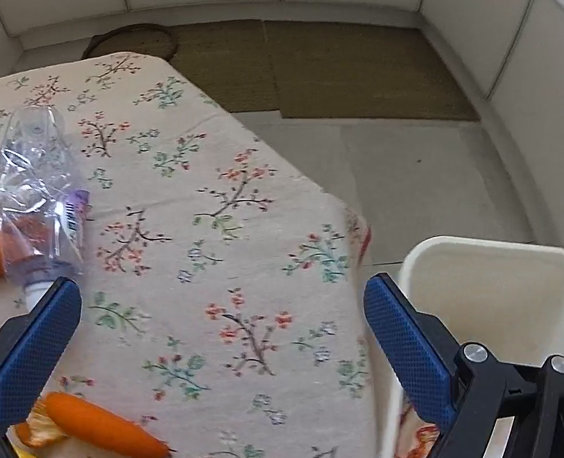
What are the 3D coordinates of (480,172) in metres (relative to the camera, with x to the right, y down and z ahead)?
(0.420, -0.101, 0.648)

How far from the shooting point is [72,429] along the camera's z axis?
15.7 cm

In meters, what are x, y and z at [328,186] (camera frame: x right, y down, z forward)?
(0.080, -0.072, 0.604)

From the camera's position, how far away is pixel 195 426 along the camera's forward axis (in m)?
0.187

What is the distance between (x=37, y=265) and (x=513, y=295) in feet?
1.353

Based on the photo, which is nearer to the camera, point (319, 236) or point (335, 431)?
point (335, 431)

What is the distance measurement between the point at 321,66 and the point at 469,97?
1.270 feet

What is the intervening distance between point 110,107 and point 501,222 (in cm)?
67.6

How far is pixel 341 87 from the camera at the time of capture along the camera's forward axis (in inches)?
28.70

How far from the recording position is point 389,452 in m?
0.183

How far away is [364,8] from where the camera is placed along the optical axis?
2.697 ft

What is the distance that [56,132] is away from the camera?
0.237 meters

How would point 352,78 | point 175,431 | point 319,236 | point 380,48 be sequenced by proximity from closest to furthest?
point 175,431 → point 319,236 → point 352,78 → point 380,48

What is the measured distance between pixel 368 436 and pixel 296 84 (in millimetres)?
693

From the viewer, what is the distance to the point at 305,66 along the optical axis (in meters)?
0.758

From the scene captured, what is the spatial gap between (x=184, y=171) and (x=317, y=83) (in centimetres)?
55.1

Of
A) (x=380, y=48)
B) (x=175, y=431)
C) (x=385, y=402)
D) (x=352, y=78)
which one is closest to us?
(x=175, y=431)

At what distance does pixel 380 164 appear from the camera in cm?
63.5

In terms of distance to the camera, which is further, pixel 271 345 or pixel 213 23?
pixel 213 23

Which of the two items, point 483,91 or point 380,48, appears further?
point 380,48

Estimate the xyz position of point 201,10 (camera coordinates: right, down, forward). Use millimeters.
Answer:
(-196, -573, 783)

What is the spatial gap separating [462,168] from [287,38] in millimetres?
536

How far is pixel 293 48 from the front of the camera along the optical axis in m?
0.790
